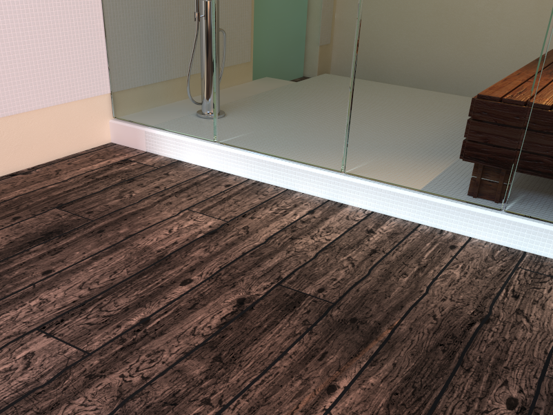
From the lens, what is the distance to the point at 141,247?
2.22 m

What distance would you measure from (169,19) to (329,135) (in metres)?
0.93

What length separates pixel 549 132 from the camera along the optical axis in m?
2.11

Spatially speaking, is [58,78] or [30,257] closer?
[30,257]

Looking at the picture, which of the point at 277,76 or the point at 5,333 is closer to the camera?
the point at 5,333

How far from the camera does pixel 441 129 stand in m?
2.32

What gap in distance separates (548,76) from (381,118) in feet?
2.10

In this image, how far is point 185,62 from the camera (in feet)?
9.44

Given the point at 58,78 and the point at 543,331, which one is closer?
the point at 543,331

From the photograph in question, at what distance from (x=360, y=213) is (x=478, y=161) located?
53cm

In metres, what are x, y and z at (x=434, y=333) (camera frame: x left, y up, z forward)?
(-0.47, -0.38, 1.78)

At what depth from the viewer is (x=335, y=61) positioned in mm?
2461

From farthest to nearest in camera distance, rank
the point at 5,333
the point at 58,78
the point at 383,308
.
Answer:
the point at 58,78 > the point at 383,308 > the point at 5,333

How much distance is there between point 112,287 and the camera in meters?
1.96

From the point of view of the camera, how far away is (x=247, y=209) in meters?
2.56

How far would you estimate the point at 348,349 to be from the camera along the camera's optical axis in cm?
170

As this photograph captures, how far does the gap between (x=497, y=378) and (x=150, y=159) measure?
2.04 m

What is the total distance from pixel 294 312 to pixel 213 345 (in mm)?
290

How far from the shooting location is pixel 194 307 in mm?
1875

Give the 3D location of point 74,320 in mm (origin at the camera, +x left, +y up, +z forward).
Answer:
(587, -329, 1794)

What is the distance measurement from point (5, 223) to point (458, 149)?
68.8 inches

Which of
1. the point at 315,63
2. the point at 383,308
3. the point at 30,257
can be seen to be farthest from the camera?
the point at 315,63

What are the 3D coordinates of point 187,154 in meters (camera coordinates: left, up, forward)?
(0.44, 0.26, 3.05)
